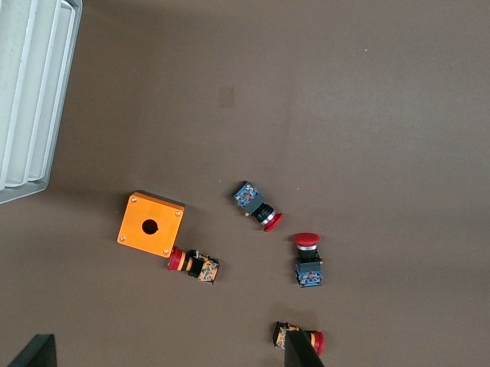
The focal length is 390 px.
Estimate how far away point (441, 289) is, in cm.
61.3
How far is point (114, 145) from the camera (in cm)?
58.5
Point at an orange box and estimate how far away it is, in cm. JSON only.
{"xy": [150, 225], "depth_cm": 54.9}
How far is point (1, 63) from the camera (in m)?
0.414
